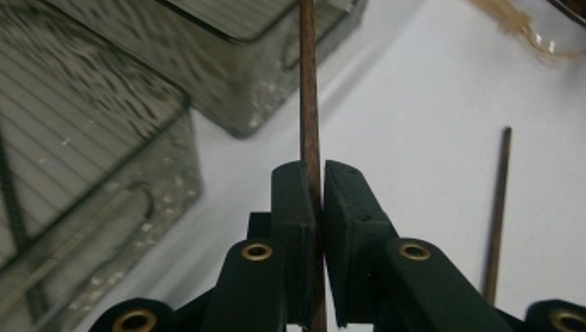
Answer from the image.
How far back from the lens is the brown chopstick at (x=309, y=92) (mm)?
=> Roughly 112 mm.
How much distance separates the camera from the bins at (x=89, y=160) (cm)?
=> Estimated at 20.6 cm.
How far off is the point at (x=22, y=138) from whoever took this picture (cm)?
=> The depth is 20.8 cm.
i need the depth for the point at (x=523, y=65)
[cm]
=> The point at (x=523, y=65) sits about 29.2 cm away.
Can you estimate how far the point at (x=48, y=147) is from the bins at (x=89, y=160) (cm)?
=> Estimated: 2.6 cm.
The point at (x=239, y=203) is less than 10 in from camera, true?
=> Yes
